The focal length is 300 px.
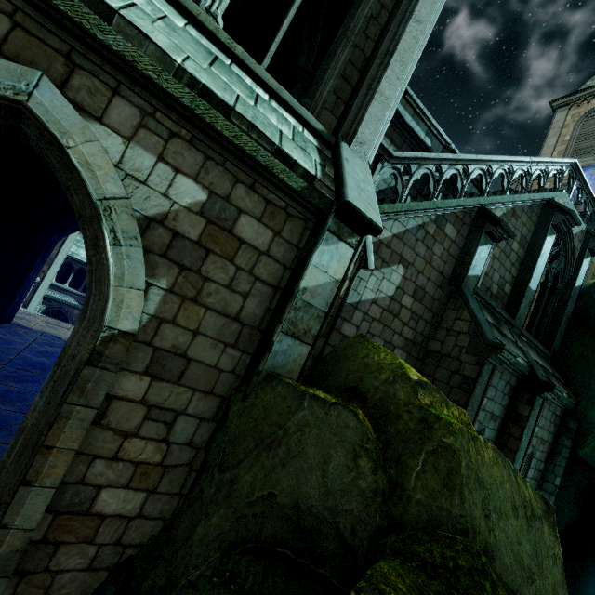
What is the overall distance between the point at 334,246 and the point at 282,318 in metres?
1.26

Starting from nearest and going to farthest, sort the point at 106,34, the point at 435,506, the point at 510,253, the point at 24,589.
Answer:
the point at 435,506 < the point at 106,34 < the point at 24,589 < the point at 510,253

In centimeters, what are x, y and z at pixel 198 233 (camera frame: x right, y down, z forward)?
(-120, -77, 361)

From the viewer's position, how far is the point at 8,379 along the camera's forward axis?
7.73m

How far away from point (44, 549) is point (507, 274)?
39.5 ft

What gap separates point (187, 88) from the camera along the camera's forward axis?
10.5ft

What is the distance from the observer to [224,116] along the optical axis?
342cm

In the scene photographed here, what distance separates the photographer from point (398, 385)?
364 cm

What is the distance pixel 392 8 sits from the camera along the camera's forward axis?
5375mm

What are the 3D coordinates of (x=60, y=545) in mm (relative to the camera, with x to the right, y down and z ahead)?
(-2613, 2736, 3285)

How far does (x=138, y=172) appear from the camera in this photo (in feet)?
10.6

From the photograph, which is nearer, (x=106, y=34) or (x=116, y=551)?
(x=106, y=34)

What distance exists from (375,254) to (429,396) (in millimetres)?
3905

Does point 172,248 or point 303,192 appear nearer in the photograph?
point 172,248

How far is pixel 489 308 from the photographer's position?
870cm

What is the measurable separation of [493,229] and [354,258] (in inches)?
227

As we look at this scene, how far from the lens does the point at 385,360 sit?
13.6 ft

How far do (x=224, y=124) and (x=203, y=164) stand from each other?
20.1 inches

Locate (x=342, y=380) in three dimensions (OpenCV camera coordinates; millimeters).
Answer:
(651, 1201, 4293)

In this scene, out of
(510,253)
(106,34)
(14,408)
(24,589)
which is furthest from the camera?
(510,253)

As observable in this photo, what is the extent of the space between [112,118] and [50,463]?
363 cm

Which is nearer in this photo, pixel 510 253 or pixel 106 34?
pixel 106 34

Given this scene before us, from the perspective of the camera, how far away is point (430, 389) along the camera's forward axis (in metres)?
3.72
